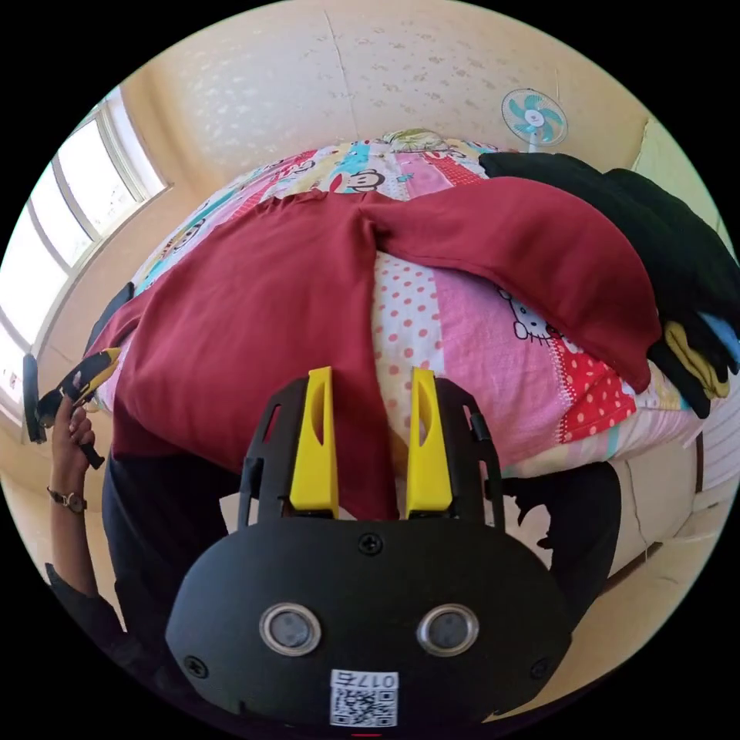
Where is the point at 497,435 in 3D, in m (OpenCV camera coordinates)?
(0.104, 0.048, 0.159)

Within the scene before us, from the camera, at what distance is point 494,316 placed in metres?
0.20

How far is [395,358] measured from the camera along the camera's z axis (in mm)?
194

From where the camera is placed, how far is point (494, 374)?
172 mm

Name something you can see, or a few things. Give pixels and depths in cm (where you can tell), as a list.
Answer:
- bed (478, 338): 18.9 cm
- small fan (533, 116)
- shirt (254, 309)
- window (46, 254)

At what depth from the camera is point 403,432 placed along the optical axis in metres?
0.17

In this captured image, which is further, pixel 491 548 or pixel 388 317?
pixel 388 317

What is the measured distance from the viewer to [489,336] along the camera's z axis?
0.616 feet

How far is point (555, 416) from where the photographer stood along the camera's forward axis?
0.15 m

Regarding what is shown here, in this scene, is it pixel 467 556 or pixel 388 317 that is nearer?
pixel 467 556

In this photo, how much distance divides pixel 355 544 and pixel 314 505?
21 mm

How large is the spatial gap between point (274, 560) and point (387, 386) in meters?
0.16

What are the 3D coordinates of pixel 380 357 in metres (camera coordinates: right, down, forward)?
(0.008, -0.018, 0.196)

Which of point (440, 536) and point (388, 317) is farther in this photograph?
point (388, 317)

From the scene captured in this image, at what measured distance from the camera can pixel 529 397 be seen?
16.0cm

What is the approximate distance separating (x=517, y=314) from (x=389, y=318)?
0.460 feet

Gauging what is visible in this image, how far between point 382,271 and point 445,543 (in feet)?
0.86

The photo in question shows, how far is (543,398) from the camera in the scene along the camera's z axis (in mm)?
157
